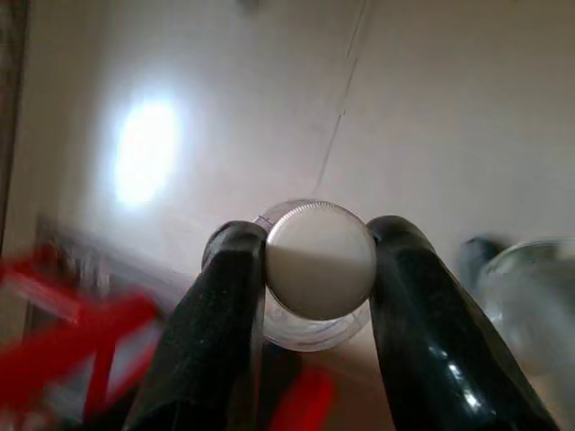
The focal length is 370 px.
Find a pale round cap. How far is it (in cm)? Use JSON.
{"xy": [320, 247], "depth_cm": 8.5}
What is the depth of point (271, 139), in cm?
68.3
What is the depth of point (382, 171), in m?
0.628
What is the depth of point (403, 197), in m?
0.623
